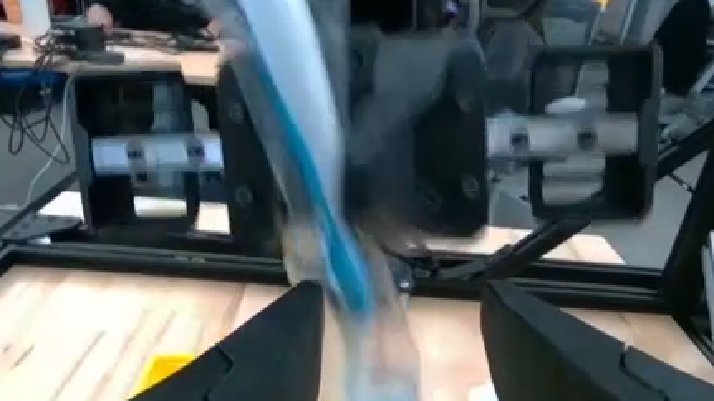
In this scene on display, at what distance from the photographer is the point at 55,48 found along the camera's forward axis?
5.866ft

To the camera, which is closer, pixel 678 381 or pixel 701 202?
pixel 678 381

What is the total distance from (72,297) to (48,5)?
192.8 cm

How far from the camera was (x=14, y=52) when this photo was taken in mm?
1766

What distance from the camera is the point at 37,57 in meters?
1.722

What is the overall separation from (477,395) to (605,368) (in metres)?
0.416

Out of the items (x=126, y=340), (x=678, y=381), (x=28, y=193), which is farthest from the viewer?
(x=28, y=193)

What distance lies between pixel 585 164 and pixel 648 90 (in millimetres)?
29

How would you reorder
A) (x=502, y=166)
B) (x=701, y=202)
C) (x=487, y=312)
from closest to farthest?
(x=487, y=312) < (x=502, y=166) < (x=701, y=202)

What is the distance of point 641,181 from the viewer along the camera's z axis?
16.9 cm

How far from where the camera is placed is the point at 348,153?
93 mm

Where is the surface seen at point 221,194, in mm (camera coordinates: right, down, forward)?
(-47, -2, 185)

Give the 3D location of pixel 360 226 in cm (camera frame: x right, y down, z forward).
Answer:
(0.1, 0.5, 9.9)

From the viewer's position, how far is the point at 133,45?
193.6 cm

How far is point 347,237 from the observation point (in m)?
0.098

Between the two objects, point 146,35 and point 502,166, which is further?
point 146,35

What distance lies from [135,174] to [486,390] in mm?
372

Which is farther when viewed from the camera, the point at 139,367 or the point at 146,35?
the point at 146,35

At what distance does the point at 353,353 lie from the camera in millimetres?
118

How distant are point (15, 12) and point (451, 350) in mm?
2241

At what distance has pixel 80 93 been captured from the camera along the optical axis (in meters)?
0.171

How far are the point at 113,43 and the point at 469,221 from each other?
2.079 metres

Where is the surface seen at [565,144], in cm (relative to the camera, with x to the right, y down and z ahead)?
(6.5, -1.7, 16.8)
